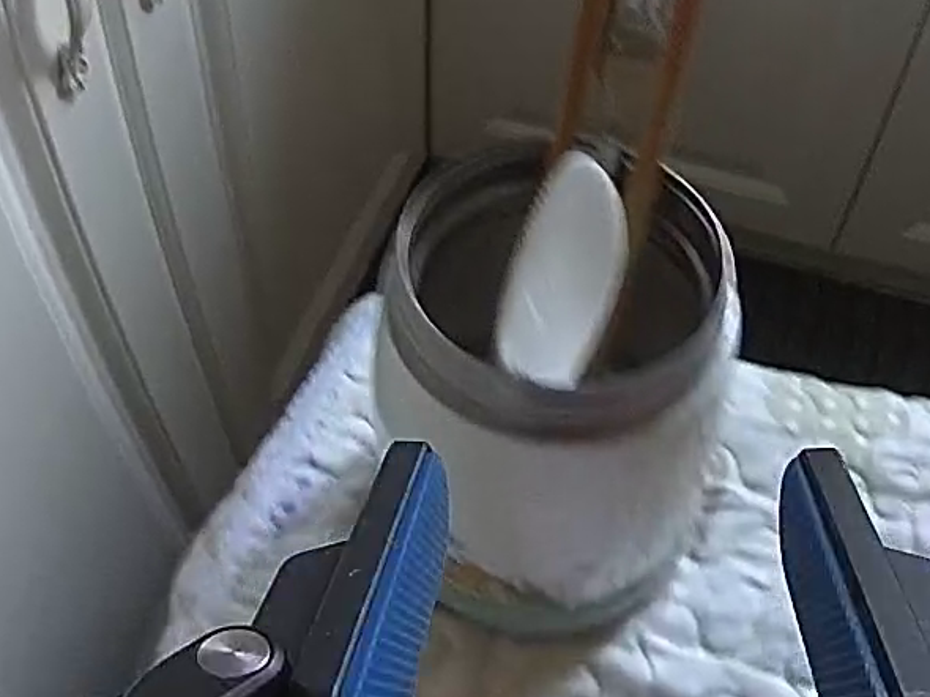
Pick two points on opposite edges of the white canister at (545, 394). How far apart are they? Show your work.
Real size ≈ 8.7 cm
Edges: (374, 363), (718, 426)
Size in pixels = √((718 - 374)² + (426 - 363)²) = 350 px
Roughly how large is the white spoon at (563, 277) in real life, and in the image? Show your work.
Real size ≈ 5.0 cm
Edges: (523, 379), (606, 173)
Size in pixels = √((606 - 523)² + (379 - 173)²) = 222 px
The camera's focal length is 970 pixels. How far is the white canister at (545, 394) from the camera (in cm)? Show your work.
Distance from the camera = focal length · real size / size in pixels = 970 · 8.7 / 350 = 24.1 cm
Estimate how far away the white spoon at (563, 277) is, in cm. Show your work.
Distance from the camera = focal length · real size / size in pixels = 970 · 5.0 / 222 = 21.8 cm
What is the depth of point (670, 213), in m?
0.25
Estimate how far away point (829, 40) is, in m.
0.86
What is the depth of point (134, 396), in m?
0.52
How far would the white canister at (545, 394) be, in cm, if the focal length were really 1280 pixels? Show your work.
Distance from the camera = focal length · real size / size in pixels = 1280 · 8.7 / 350 = 31.8 cm
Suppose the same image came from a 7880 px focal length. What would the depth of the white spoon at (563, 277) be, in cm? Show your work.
Distance from the camera = focal length · real size / size in pixels = 7880 · 5.0 / 222 = 177.5 cm
